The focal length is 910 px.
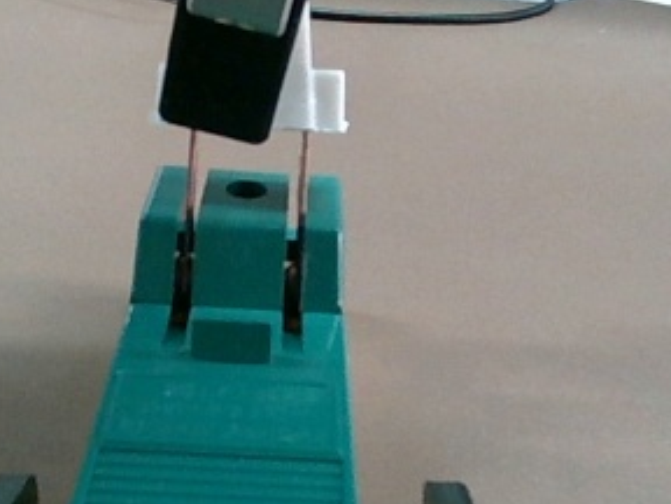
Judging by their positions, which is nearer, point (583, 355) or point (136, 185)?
point (583, 355)

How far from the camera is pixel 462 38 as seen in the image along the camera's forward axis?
49.4 cm

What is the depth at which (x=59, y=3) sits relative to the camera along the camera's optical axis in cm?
48.6

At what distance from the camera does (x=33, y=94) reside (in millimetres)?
361

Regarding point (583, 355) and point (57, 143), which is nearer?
point (583, 355)

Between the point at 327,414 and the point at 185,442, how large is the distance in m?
0.02

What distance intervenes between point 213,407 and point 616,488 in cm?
8.9

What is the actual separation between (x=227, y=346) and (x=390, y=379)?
62mm

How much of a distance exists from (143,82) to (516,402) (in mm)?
239

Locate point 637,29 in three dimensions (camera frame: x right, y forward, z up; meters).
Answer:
(0.184, 0.552, 0.136)

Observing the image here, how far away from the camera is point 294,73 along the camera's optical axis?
0.595 ft

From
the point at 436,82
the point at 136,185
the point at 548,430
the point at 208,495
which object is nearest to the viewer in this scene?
the point at 208,495

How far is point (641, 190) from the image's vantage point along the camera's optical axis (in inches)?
12.96

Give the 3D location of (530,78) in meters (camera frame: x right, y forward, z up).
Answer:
(0.095, 0.442, 0.085)

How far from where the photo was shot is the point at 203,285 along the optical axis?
175mm

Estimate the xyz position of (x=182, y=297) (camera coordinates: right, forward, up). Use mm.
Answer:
(-30, 178, -9)

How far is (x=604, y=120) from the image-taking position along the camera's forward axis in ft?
1.29

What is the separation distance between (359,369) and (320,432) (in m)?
0.07

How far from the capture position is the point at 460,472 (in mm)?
189

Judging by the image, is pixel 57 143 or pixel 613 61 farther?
pixel 613 61

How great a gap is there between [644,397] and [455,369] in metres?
0.04

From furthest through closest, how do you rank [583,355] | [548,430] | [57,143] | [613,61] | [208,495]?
[613,61] → [57,143] → [583,355] → [548,430] → [208,495]

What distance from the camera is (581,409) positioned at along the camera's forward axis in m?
0.21
